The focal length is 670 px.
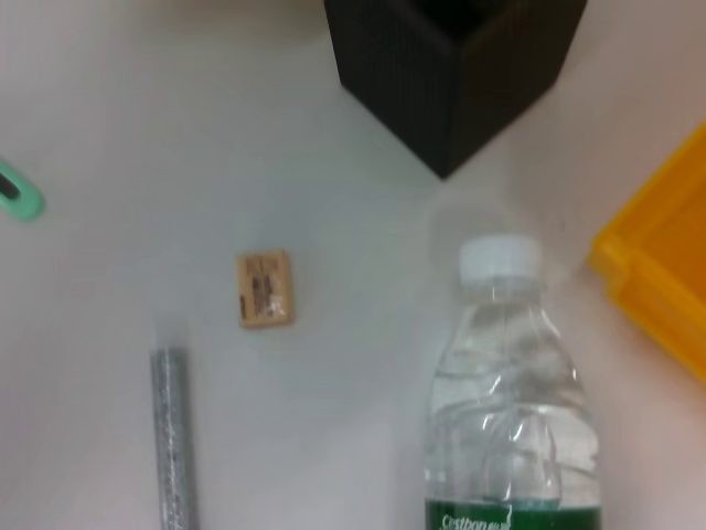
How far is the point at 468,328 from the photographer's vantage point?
0.802 feet

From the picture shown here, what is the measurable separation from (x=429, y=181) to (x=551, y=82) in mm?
68

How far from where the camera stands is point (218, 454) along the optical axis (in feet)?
0.906

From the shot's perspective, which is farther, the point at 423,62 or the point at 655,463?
the point at 655,463

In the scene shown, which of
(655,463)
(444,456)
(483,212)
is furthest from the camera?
(483,212)

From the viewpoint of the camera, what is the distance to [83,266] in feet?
1.002

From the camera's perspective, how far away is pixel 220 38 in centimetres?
33.1

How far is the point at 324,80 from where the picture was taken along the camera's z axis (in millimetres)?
319

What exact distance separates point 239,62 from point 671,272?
0.712ft

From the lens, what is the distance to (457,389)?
0.232 metres

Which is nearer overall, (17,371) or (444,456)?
(444,456)

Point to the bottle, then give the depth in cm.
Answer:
[513, 387], 22.3 cm

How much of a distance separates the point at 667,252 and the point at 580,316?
43 mm

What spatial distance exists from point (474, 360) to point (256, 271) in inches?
4.06

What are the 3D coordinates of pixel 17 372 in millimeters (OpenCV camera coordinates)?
(-150, 46, 295)

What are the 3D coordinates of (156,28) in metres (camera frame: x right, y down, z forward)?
(-0.102, -0.119, 0.336)

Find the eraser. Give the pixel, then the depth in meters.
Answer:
(266, 287), 0.283 meters

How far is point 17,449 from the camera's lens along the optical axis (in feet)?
0.936

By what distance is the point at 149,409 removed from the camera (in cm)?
28.4
